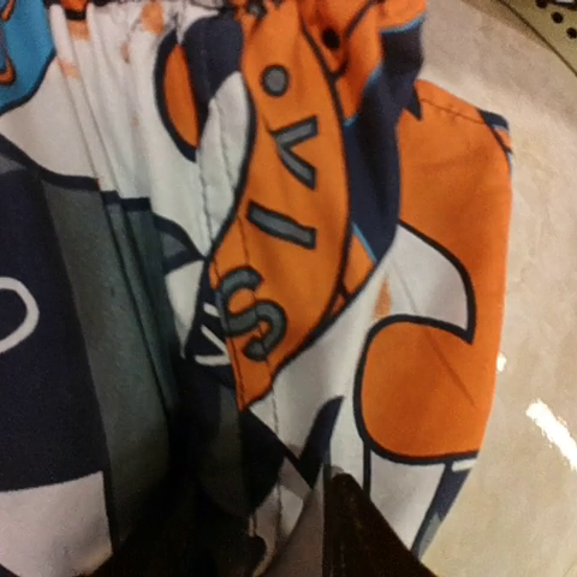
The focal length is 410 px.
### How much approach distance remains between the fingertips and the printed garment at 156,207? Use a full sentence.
The along-axis distance from the fingertips to the printed garment at 156,207 works out to 3.7 cm.

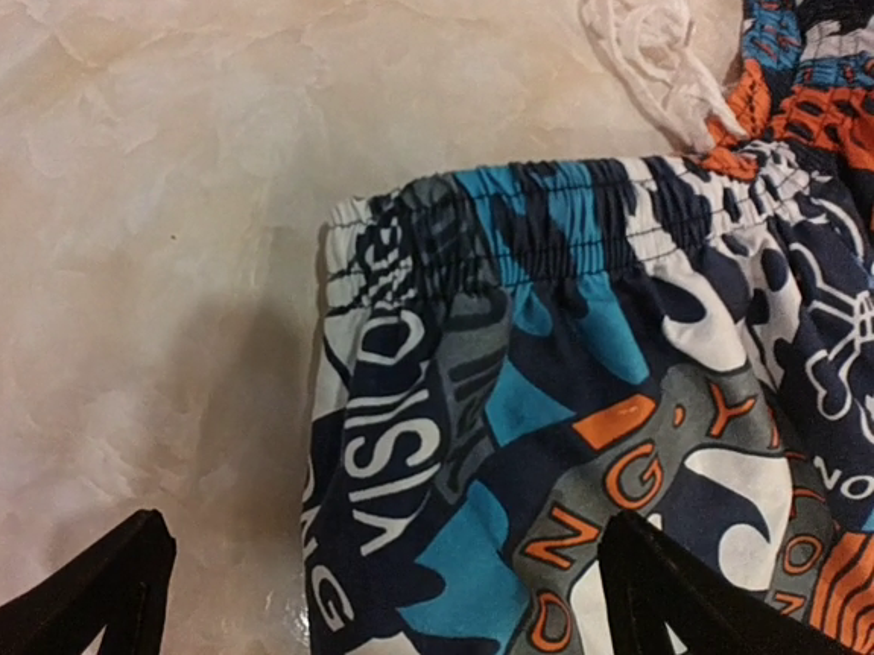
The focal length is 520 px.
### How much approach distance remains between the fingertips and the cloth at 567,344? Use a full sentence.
The along-axis distance from the fingertips to the cloth at 567,344 works out to 3.7 cm.

